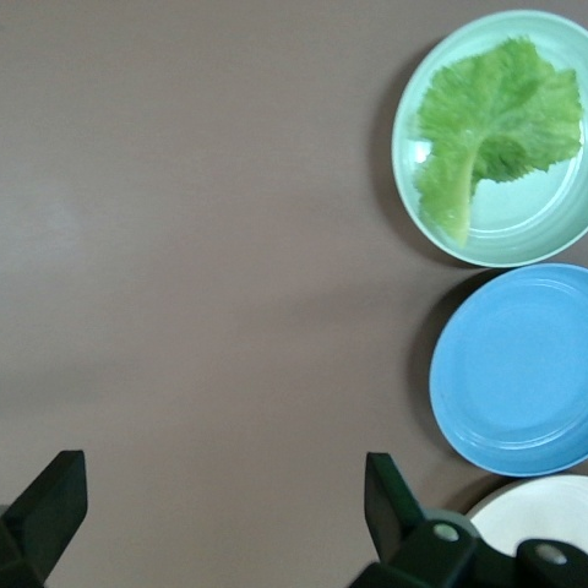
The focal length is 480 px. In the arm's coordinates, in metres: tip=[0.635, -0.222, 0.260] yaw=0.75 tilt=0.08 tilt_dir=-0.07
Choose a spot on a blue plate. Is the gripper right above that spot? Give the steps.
Blue plate: pixel (538, 361)
Where the gripper would land: (227, 327)
Offset right in the image ≈ 0.284 m
Offset up in the image ≈ -0.040 m
Image right, in the arm's axes = (cos(yaw), sin(yaw)) = (cos(0.75), sin(0.75)) = (0.732, 0.682)
Image up, in the arm's axes = (-sin(yaw), cos(yaw)) = (-0.682, 0.732)
Move = offset right × image right + offset up × image up = 0.284 × (0.732, 0.682) + (-0.040) × (-0.682, 0.732) = (0.235, 0.164) m
Target = tip + move = (0.635, -0.222) + (0.235, 0.164) = (0.870, -0.058) m
Distance to move = √(0.235² + 0.164²) = 0.287 m
Lined up (within 0.02 m)? 0.287 ≥ 0.02, so no
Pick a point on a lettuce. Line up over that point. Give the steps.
Lettuce: pixel (500, 115)
Where the gripper would land: (227, 327)
Offset right in the image ≈ 0.225 m
Offset up in the image ≈ 0.172 m
Image right, in the arm's axes = (cos(yaw), sin(yaw)) = (cos(0.75), sin(0.75)) = (0.732, 0.682)
Image up, in the arm's axes = (-sin(yaw), cos(yaw)) = (-0.682, 0.732)
Move = offset right × image right + offset up × image up = 0.225 × (0.732, 0.682) + 0.172 × (-0.682, 0.732) = (0.047, 0.279) m
Target = tip + move = (0.635, -0.222) + (0.047, 0.279) = (0.682, 0.057) m
Distance to move = √(0.047² + 0.279²) = 0.283 m
Lined up before the move (within 0.02 m)? 0.283 ≥ 0.02, so no
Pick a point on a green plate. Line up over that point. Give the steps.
Green plate: pixel (527, 219)
Where the gripper would land: (227, 327)
Offset right in the image ≈ 0.262 m
Offset up in the image ≈ 0.089 m
Image right, in the arm's axes = (cos(yaw), sin(yaw)) = (cos(0.75), sin(0.75)) = (0.732, 0.682)
Image up, in the arm's axes = (-sin(yaw), cos(yaw)) = (-0.682, 0.732)
Move = offset right × image right + offset up × image up = 0.262 × (0.732, 0.682) + 0.089 × (-0.682, 0.732) = (0.131, 0.244) m
Target = tip + move = (0.635, -0.222) + (0.131, 0.244) = (0.766, 0.022) m
Distance to move = √(0.131² + 0.244²) = 0.277 m
Lined up before the move (within 0.02 m)? 0.277 ≥ 0.02, so no
